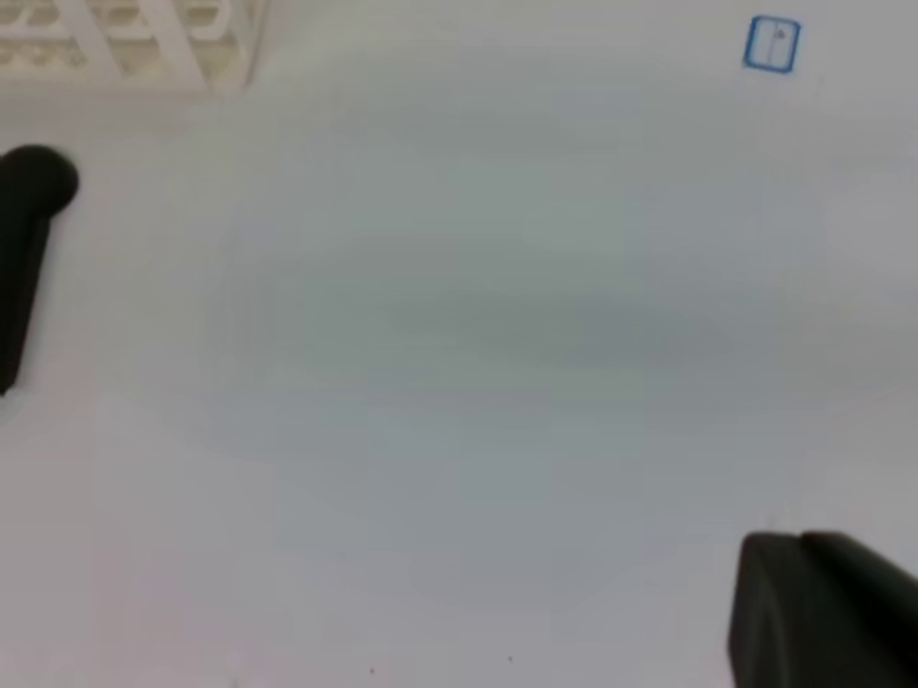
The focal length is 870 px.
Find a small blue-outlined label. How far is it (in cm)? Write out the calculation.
Position in the image: (772, 43)
Endpoints: (747, 39), (796, 48)
Apparent size = sqrt((796 - 747)**2 + (48 - 39)**2) = 50 px
True size ~ 2.9 cm
Distance from the camera = focal length * true size / apparent size = 870 * 2.9 / 50 = 50.5 cm
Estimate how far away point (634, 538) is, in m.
0.392
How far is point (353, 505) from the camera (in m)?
0.403
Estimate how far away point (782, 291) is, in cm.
44.8
